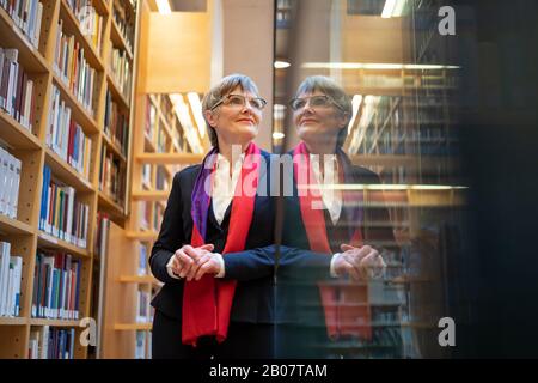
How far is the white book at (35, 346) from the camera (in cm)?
211.9
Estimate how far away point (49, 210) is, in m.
2.24
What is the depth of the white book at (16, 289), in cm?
195.6
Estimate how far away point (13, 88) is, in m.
1.94
